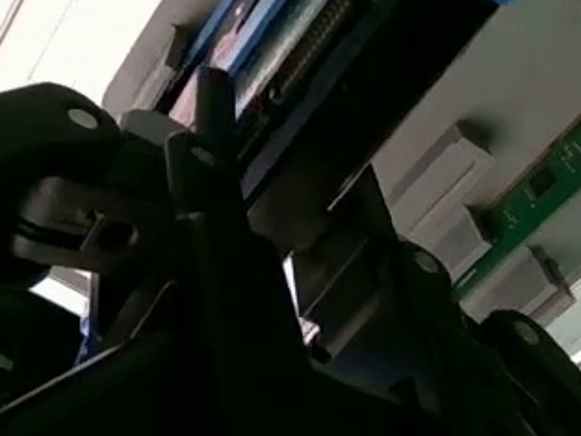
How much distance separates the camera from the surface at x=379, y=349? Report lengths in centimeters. I'd estimate 11.4 cm.
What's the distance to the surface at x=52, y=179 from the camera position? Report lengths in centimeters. It's 10.4 cm away.
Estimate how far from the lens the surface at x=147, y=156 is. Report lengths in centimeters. Its depth is about 11.7 cm.
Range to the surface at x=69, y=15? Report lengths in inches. About 10.4 in.
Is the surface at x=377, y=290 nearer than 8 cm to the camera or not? No
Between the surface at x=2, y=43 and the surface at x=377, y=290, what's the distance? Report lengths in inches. Just about 8.1 in.
